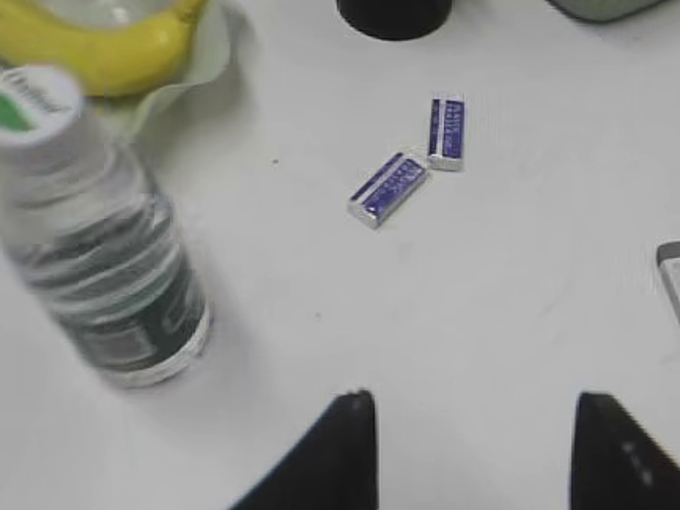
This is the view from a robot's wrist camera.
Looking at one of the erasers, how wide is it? around 2.3 cm
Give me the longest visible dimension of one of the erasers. around 4.8 cm
